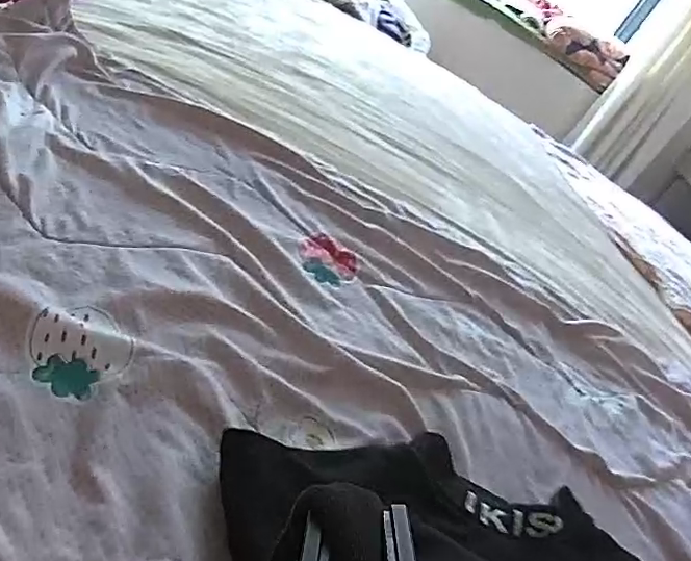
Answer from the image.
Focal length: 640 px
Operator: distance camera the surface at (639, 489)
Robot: Around 52.5 cm
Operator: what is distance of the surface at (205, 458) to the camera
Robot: Around 31.6 cm
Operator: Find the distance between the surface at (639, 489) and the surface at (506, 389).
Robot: Around 16.5 cm
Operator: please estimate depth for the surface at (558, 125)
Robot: Around 295.0 cm
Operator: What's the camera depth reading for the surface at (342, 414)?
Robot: Around 40.2 cm
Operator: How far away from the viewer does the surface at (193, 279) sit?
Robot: Around 41.8 cm
